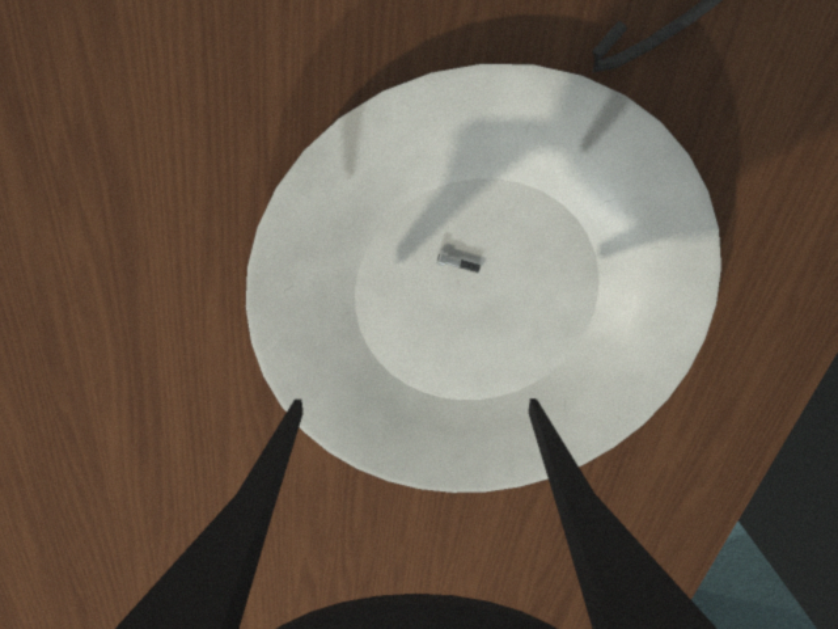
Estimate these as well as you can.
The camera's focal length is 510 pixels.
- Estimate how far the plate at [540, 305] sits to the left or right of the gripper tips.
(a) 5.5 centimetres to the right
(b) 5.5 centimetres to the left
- a
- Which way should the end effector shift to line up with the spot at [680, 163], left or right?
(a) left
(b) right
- b
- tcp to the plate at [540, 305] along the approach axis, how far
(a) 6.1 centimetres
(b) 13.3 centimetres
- a
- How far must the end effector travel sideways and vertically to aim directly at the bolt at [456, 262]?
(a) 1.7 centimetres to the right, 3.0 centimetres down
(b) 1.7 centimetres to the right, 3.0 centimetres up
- b
